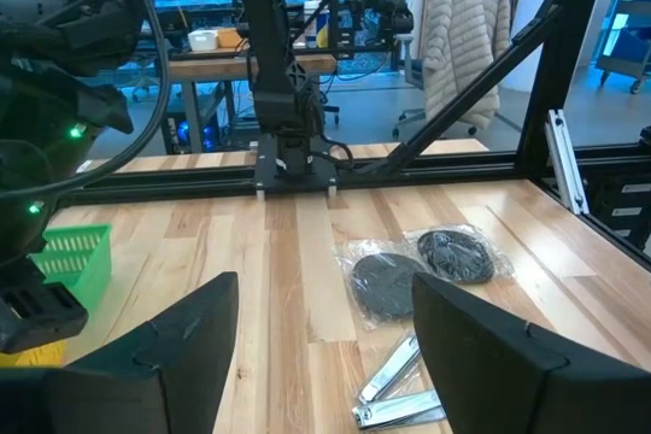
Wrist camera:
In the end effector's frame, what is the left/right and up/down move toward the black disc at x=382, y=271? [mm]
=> right: 81 / down: 136
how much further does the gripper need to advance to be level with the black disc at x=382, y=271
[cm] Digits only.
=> 27.2
